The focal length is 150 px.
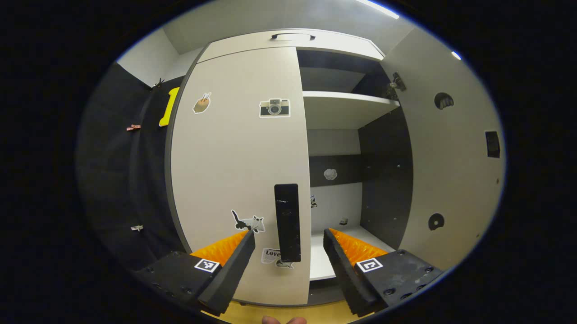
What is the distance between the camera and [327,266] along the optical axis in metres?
0.29

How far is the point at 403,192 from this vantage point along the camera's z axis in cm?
27.3

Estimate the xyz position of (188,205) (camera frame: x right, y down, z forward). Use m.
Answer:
(-0.187, 0.083, 0.206)

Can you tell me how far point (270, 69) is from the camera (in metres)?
0.22

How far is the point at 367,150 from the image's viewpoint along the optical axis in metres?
0.47

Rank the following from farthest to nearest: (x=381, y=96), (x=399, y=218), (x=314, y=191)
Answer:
(x=314, y=191) → (x=381, y=96) → (x=399, y=218)

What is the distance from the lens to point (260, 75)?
0.725ft

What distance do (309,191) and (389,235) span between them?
336 mm

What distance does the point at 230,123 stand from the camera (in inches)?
8.46

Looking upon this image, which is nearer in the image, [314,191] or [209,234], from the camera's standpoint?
[209,234]

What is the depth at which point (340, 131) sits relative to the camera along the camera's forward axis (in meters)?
0.52

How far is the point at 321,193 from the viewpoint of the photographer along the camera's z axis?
525 millimetres

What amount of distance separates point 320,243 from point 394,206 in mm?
279

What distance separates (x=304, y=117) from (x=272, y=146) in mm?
73

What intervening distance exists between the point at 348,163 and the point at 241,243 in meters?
0.50

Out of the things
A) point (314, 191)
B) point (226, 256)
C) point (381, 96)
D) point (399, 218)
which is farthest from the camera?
point (314, 191)

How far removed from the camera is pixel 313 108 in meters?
0.32

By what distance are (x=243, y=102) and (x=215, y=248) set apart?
0.780ft

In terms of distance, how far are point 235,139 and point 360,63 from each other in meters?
0.40

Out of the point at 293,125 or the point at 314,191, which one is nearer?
the point at 293,125

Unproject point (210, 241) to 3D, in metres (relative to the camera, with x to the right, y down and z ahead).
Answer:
(-0.153, 0.166, 0.208)

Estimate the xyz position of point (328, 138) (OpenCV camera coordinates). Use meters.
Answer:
(0.138, -0.112, 0.521)
